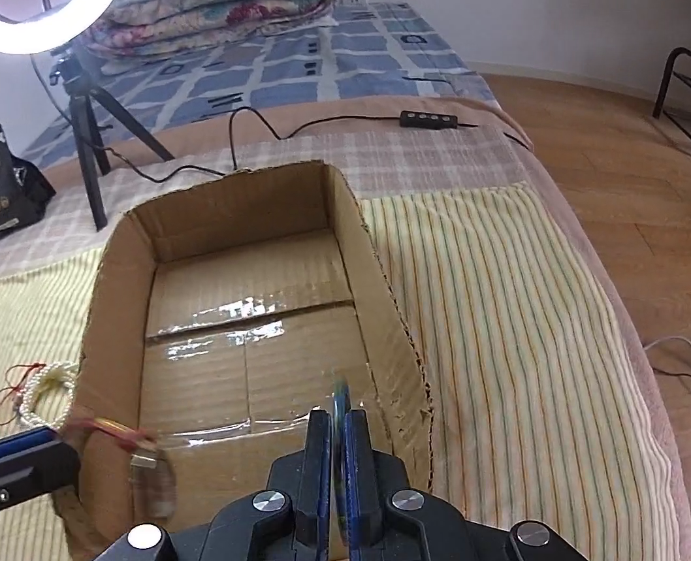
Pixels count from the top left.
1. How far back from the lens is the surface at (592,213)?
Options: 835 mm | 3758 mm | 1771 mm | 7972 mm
835 mm
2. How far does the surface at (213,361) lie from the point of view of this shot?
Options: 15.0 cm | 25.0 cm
25.0 cm
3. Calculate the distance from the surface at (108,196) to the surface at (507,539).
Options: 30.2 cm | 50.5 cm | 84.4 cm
50.5 cm
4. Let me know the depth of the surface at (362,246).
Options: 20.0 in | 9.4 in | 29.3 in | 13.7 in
9.4 in
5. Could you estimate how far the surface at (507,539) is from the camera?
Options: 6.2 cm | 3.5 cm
6.2 cm
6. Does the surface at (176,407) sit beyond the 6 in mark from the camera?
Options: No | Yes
Yes
